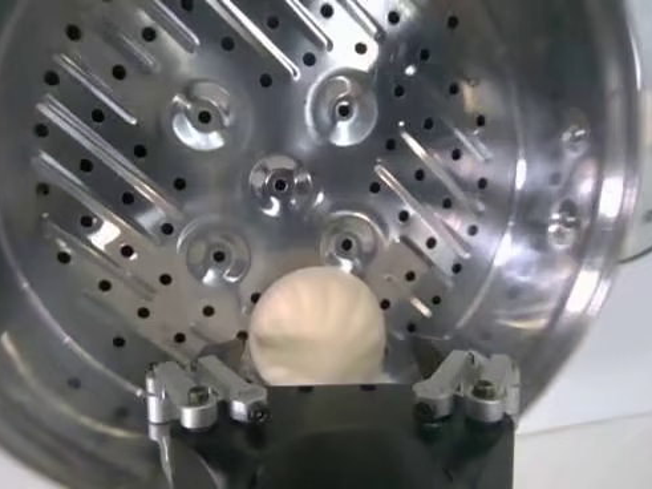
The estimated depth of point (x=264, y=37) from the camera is 22 centimeters.
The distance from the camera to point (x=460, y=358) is 18 centimeters.
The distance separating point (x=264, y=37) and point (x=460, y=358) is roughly 18 centimeters.
